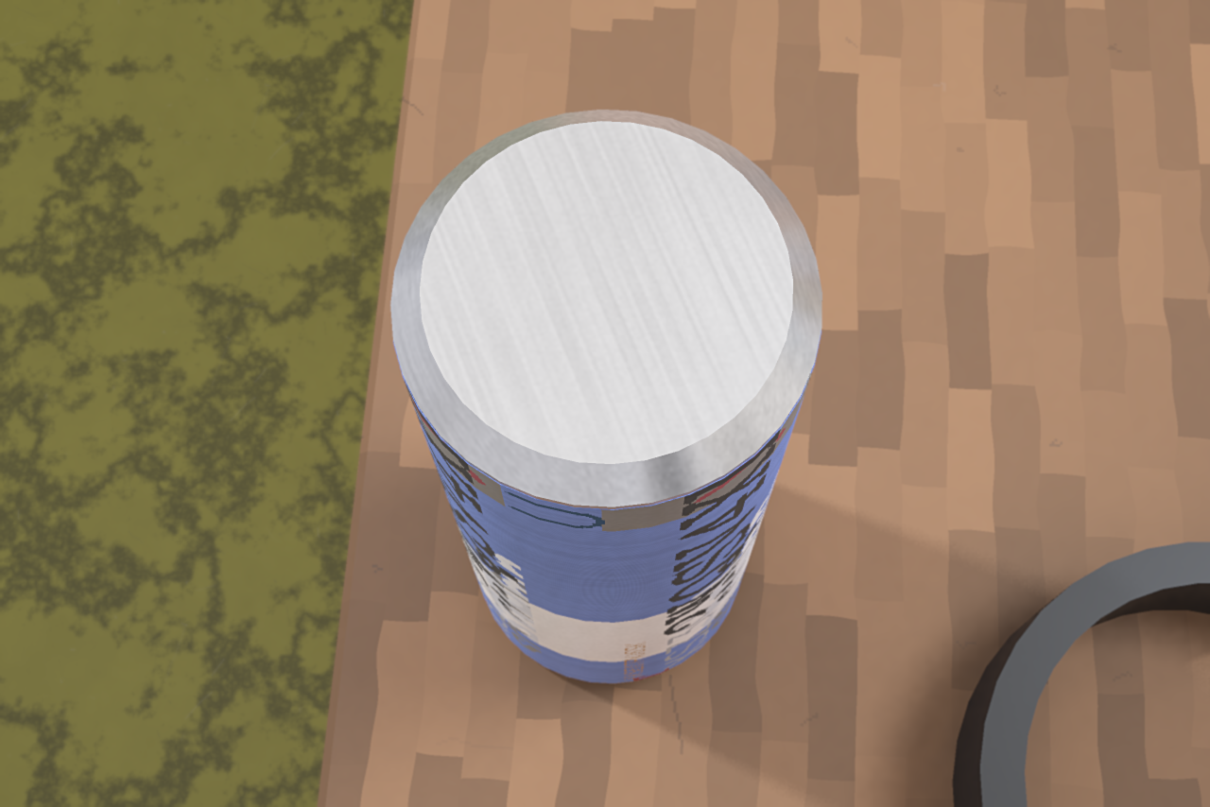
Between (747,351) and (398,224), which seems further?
(398,224)

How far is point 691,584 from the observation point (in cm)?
23.3

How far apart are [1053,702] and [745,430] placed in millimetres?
150

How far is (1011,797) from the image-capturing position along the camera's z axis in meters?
0.272

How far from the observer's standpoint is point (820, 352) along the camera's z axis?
1.072ft

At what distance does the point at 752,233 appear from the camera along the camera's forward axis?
0.188 meters

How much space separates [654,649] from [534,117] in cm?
13.3

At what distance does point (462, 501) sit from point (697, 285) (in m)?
0.047

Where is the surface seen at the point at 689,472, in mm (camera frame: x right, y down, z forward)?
(10, 8, 180)

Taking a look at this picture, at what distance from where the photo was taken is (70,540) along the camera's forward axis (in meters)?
1.056

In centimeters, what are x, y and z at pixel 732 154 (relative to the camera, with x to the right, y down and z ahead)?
(1.6, -3.1, 19.4)

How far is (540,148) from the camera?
19.2cm

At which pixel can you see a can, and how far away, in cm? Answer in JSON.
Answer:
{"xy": [607, 377], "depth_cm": 18.2}

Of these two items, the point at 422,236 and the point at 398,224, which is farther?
the point at 398,224

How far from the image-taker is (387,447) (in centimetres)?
32.0

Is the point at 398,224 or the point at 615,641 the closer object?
the point at 615,641

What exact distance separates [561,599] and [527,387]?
60mm

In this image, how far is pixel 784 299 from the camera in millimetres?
185
